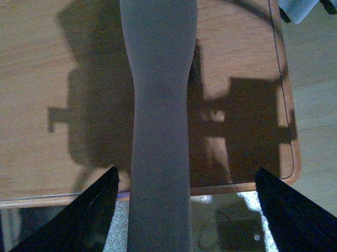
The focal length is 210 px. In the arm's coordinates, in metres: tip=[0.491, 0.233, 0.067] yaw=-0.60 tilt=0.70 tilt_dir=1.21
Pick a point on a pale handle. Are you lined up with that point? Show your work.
Pale handle: at (158, 105)
Going straight down, the gripper lands at: (185, 175)
Error right in the picture ≈ -0.011 m
Error up in the picture ≈ 0.031 m
Picture right, in the arm's axes = (cos(yaw), sin(yaw)) = (cos(-0.60), sin(-0.60)) = (0.825, -0.565)
Picture up, in the arm's axes = (-sin(yaw), cos(yaw)) = (0.565, 0.825)
Move = error right · picture right + error up · picture up = -0.011 · (0.825, -0.565) + 0.031 · (0.565, 0.825) = (0.008, 0.032) m
Goal = tip + move = (0.491, 0.233) + (0.008, 0.032) = (0.499, 0.265) m
Distance to move = √(0.008² + 0.032²) = 0.033 m
Lined up (within 0.02 m)? 0.033 ≥ 0.02, so no
